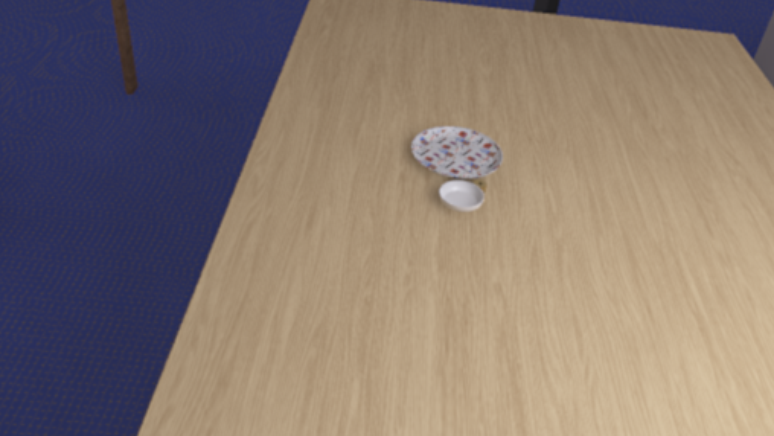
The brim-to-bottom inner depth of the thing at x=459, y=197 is 1.5 centimetres.
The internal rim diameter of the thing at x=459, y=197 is 7.1 centimetres.
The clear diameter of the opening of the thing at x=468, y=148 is 16.1 centimetres.
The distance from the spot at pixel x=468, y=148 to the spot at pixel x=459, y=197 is 15.7 centimetres.
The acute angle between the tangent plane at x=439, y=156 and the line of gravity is 90°.
